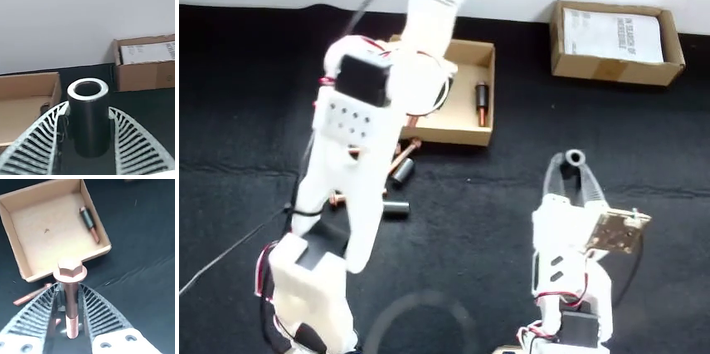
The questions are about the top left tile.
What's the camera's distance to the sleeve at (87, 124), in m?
It's about 0.115 m away.
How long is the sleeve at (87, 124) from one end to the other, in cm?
It's about 4.2 cm long.
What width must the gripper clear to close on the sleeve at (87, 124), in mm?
Looks like 22 mm.
